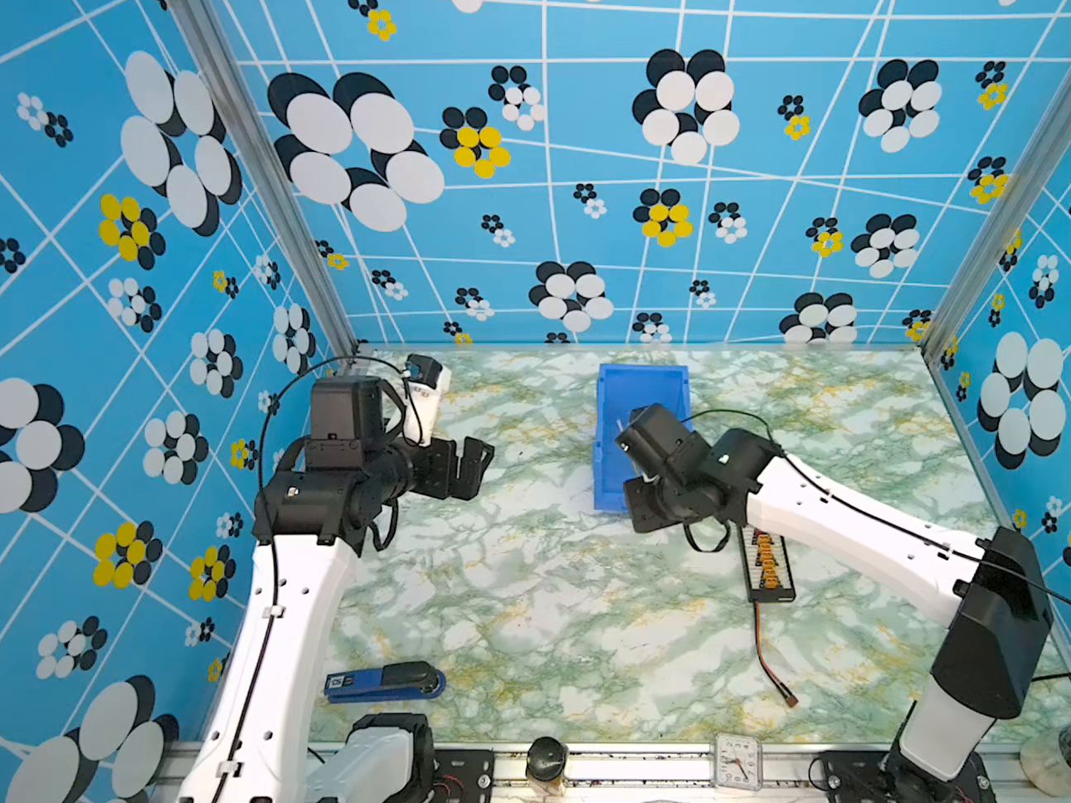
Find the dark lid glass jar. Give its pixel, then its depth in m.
(547, 757), 0.678 m
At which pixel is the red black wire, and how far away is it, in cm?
(784, 692), 81.6 cm
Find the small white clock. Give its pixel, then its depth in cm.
(738, 758), 75.5 cm
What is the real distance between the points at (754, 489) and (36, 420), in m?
0.688
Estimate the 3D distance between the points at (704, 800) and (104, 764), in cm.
68.3
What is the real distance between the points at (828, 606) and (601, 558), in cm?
34.1
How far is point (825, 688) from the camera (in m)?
0.822
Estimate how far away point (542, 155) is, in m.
0.963
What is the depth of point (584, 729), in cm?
79.6
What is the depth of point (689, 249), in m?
1.096
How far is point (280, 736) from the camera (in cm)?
39.7
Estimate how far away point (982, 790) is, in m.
0.738
